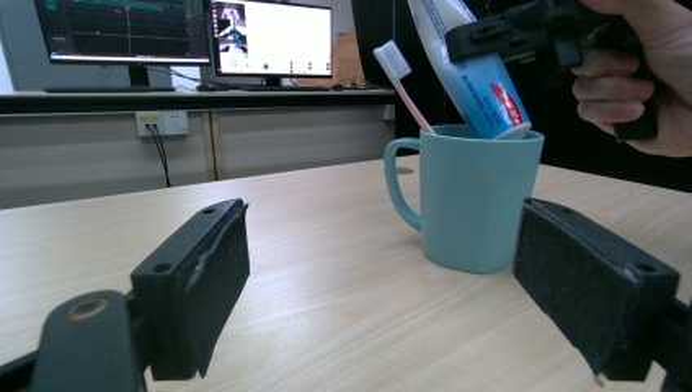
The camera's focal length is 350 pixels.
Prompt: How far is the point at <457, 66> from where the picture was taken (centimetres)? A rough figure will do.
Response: approx. 26 centimetres

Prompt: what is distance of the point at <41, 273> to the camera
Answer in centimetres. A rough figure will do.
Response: approx. 26 centimetres

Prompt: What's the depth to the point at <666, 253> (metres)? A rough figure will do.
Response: approx. 0.30 metres

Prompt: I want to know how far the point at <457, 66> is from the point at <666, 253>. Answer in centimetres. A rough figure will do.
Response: approx. 24 centimetres

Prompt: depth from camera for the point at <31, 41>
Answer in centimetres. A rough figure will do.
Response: approx. 196 centimetres

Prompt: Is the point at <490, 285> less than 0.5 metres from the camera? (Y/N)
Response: Y

